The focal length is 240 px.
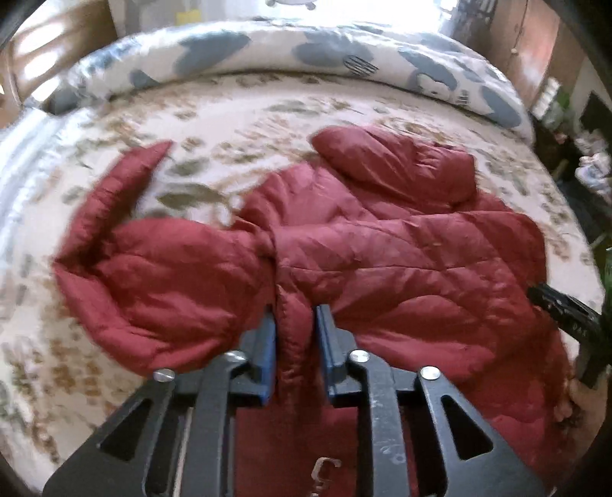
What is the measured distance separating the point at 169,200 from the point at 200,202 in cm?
4.6

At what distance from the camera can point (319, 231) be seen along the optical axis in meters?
0.16

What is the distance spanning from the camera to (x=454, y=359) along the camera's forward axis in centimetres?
13.4

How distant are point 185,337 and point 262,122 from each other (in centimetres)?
36.7

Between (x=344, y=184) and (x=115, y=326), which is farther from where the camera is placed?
(x=344, y=184)

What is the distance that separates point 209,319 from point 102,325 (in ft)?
0.30

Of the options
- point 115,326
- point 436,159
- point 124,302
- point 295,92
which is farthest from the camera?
point 295,92

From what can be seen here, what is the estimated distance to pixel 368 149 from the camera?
25.4 cm

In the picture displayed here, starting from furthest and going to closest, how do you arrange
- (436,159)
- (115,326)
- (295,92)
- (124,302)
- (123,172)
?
(295,92), (436,159), (123,172), (124,302), (115,326)

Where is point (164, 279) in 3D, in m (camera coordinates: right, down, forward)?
(-0.097, 0.022, 0.158)

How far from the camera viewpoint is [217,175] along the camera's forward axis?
29.7 cm

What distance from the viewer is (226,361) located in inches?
2.76

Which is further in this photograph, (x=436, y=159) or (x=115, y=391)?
(x=436, y=159)

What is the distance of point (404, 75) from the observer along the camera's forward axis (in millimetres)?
495

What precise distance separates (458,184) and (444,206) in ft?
0.17

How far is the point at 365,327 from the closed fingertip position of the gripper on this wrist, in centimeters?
5.0

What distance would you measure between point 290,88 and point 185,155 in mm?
322

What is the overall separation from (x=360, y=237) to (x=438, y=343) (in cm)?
10.0

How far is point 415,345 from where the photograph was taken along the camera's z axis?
13.7 cm

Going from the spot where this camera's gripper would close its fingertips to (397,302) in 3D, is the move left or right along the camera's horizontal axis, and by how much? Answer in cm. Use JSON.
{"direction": "right", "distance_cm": 7.1}

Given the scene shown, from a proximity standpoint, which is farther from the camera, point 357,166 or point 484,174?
point 484,174

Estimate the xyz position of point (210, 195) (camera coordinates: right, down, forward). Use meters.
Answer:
(-0.104, -0.068, 0.278)

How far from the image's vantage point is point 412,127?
0.41 meters

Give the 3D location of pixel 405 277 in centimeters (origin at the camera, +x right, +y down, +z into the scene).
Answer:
(7.8, 1.9, 15.2)

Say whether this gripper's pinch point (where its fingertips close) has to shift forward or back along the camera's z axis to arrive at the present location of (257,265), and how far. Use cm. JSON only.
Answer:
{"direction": "forward", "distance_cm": 3.3}

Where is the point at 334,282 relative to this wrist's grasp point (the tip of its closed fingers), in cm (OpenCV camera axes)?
(2.5, -1.5, 1.3)

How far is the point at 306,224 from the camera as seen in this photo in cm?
19.7
